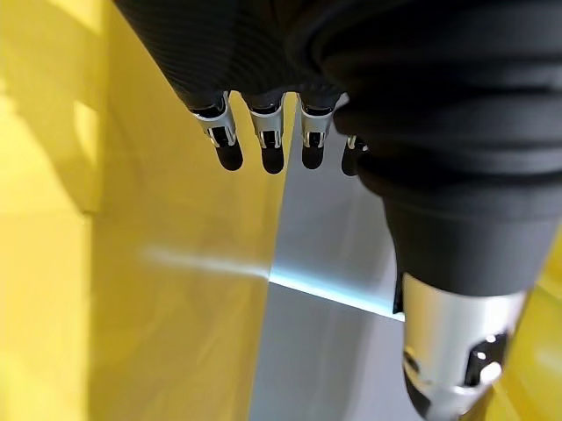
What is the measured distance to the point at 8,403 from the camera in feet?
0.510

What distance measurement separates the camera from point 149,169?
0.653 feet

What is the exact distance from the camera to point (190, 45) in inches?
2.88

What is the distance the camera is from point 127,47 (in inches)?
6.51

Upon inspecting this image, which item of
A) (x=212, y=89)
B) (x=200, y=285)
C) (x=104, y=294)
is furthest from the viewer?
(x=200, y=285)

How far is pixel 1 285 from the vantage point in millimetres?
141

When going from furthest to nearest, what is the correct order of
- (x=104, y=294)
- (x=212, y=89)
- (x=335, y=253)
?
(x=335, y=253), (x=104, y=294), (x=212, y=89)

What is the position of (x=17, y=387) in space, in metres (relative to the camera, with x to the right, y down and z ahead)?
(-0.158, 0.094, 0.158)

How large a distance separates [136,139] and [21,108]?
6.0cm

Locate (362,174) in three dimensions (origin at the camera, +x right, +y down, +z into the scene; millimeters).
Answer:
(17, -12, 63)

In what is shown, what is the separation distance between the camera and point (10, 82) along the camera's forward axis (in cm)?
12.4

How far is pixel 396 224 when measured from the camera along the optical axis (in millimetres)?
60

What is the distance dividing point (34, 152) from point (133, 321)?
140 millimetres

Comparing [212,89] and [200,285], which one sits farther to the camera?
[200,285]

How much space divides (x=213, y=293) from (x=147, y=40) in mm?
283

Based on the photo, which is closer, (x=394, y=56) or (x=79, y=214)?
(x=394, y=56)

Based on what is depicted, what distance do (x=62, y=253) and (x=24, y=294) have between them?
2.7cm

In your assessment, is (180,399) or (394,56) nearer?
(394,56)

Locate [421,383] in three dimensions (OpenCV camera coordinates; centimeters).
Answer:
(3.4, 4.0, 7.0)

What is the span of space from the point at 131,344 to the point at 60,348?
55mm

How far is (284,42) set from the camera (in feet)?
0.204

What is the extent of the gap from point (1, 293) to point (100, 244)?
52 millimetres

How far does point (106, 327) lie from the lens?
0.198 metres
